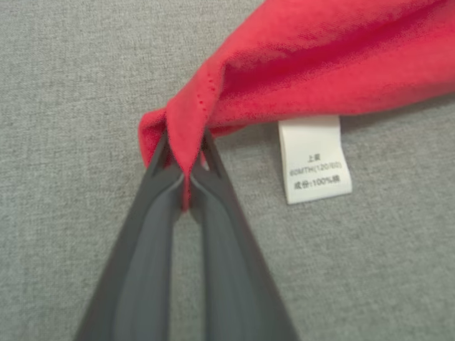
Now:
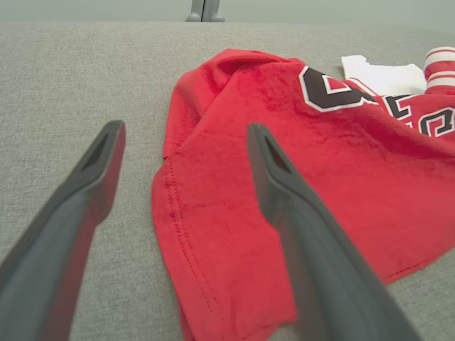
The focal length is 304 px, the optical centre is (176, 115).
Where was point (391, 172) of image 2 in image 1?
out of view
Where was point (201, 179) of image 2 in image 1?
[422, 63]
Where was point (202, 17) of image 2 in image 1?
out of view
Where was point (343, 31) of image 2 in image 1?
out of view
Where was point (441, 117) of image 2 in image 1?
out of view
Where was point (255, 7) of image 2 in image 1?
out of view
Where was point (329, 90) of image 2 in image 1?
out of view
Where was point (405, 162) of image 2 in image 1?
out of view
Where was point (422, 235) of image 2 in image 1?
out of view
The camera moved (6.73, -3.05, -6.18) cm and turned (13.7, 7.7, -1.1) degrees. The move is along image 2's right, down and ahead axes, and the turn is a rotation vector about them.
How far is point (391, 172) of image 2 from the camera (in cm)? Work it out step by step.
Match in image 1: out of view, so can't triangulate
Depth: about 23.5 cm
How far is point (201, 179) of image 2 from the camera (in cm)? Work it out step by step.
Match in image 1: (422, 63)
Lens distortion: too large to triangulate
Depth: about 19.7 cm
